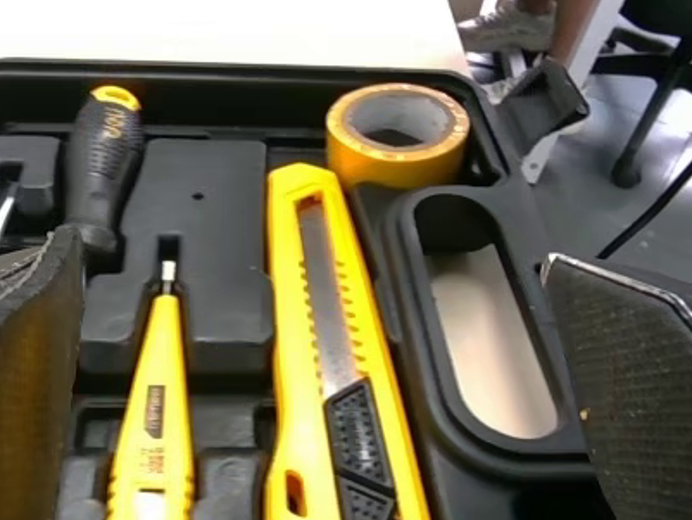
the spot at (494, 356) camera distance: 19.8 centimeters
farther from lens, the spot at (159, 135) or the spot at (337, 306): the spot at (159, 135)
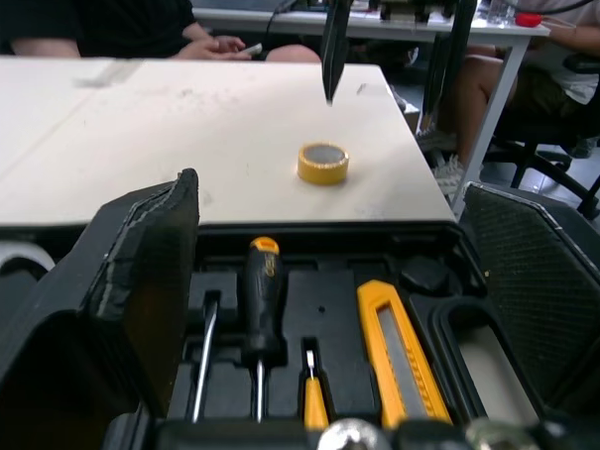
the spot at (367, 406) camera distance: 16.9 centimeters
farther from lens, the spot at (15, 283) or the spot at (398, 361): the spot at (15, 283)
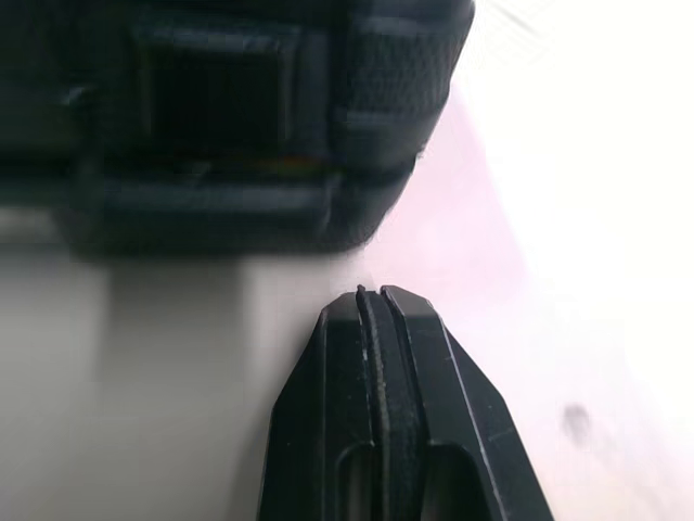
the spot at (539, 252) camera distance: 11.2 centimeters
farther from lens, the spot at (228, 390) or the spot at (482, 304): the spot at (482, 304)
